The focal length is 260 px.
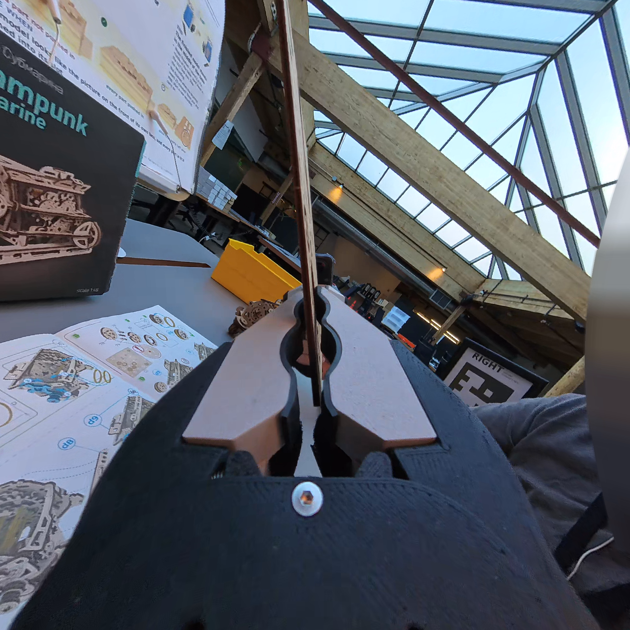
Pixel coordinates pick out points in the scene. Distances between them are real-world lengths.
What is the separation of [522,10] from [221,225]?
17.475 feet

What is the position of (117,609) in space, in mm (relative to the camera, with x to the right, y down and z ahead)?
(-29, 43, 38)

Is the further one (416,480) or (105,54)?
(105,54)

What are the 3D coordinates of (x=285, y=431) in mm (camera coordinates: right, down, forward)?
(-8, 32, 72)

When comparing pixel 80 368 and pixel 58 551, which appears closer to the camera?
pixel 58 551

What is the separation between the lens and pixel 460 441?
0.209 ft

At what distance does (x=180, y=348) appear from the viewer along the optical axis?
317 millimetres

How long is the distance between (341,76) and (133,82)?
16.360 ft

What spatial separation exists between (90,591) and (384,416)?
0.203 ft

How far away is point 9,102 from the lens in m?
0.165

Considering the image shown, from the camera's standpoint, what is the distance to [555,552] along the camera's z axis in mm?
271

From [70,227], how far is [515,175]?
530.1cm

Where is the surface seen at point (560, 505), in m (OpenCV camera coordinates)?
(0.279, 0.217, 0.301)

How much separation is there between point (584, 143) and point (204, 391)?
21.752 feet

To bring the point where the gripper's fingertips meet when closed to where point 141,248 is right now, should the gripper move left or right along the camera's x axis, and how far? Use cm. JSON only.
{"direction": "left", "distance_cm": 33.1}

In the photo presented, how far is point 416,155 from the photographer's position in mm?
4115

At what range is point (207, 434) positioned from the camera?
0.065 metres

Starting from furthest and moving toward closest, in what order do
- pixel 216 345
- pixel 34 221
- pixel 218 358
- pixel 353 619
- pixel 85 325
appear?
pixel 216 345 > pixel 85 325 > pixel 34 221 > pixel 218 358 > pixel 353 619

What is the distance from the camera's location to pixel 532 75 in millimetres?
4368

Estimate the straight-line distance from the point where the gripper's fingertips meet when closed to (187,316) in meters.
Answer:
0.310

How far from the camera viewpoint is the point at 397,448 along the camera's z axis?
6.3 centimetres

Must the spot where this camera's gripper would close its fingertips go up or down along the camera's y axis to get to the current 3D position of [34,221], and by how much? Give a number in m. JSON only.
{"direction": "up", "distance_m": 0.057}

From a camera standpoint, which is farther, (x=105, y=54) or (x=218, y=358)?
(x=105, y=54)

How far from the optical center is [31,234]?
0.204 meters

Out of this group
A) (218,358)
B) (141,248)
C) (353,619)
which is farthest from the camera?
(141,248)

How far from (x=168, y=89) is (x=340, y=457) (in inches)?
19.92

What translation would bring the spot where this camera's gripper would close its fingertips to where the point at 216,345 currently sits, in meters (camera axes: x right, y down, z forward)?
(-0.143, 0.058, 0.231)
